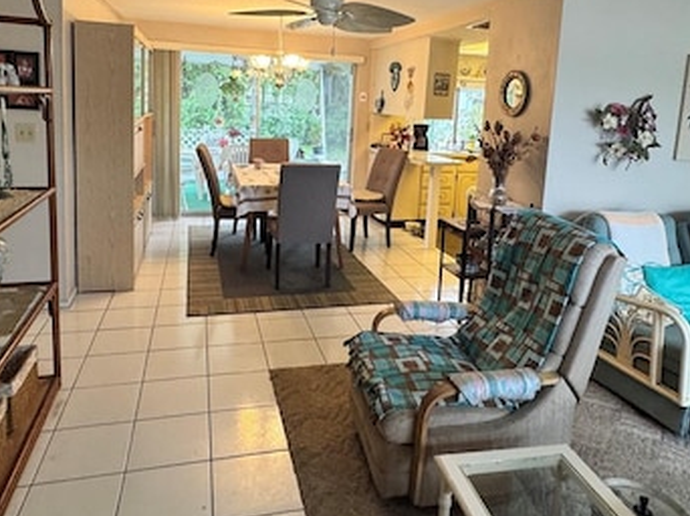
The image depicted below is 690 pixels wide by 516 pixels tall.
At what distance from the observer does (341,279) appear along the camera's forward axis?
4301 millimetres

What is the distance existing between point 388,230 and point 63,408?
11.9 ft

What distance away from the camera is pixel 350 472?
86.0 inches

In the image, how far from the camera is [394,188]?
16.1 feet

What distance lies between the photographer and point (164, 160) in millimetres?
5945

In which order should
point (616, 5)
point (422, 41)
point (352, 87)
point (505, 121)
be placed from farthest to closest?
point (352, 87), point (422, 41), point (505, 121), point (616, 5)

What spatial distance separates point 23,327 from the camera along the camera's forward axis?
6.45 ft

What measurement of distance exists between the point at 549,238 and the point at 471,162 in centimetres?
331

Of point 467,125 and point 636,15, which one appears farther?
point 467,125

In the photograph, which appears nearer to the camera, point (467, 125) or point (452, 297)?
point (452, 297)

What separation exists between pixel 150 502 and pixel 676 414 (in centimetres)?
225

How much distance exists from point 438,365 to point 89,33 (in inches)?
122

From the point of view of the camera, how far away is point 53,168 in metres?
2.13

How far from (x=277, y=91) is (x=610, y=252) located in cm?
516

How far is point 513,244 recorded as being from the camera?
2294mm

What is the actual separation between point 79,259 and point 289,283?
61.5 inches

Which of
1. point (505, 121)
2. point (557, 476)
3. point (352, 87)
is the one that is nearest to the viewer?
point (557, 476)

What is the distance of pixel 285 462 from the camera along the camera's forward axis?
7.31 ft

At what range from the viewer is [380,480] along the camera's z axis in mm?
2009

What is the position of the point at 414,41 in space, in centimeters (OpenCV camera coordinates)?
(74, -232, 501)

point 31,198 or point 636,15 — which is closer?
point 31,198

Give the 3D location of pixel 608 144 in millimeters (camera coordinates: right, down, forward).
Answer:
(1713, -765, 3209)

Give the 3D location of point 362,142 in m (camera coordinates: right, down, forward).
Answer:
(0.23, -1.59, 6.51)
